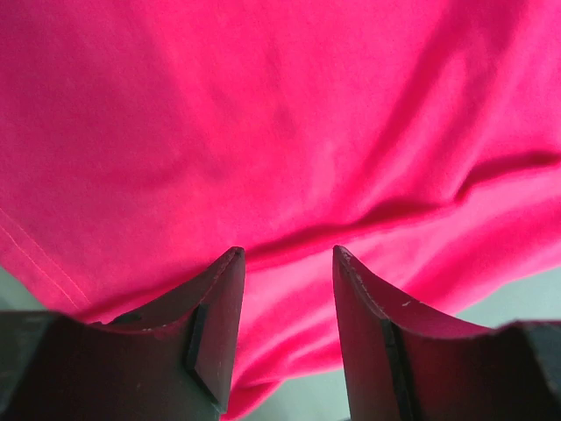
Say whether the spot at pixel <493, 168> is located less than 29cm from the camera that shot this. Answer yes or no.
yes
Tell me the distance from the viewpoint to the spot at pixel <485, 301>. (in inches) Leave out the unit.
11
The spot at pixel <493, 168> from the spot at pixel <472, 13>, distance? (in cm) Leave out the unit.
9
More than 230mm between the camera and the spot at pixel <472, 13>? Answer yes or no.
no
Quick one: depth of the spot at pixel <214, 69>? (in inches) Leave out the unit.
5
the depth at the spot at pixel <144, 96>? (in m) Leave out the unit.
0.14
